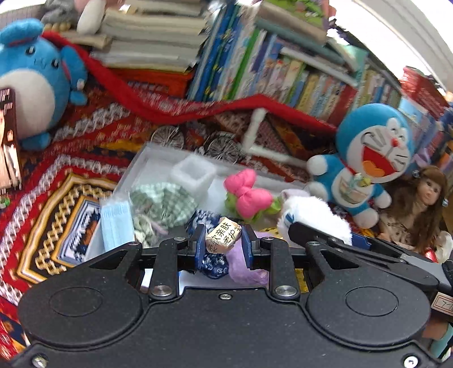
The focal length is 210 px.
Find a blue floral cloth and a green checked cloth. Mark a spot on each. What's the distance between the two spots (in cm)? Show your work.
Blue floral cloth: pixel (214, 262), depth ≈ 22.1 cm
Green checked cloth: pixel (163, 202), depth ≈ 23.2 cm
Difference across the image ≈ 8.7 cm
Depth difference = 23.2 - 22.1 = 1.1 cm
Distance = √(difference across the image² + depth difference²) = √(8.7² + 1.1²) = 8.8 cm
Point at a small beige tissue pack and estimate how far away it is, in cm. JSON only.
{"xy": [223, 235], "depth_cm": 13.9}
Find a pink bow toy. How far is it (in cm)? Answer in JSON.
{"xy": [249, 192], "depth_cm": 26.6}
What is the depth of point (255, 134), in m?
0.431
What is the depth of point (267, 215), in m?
0.291
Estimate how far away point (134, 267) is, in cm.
7.8
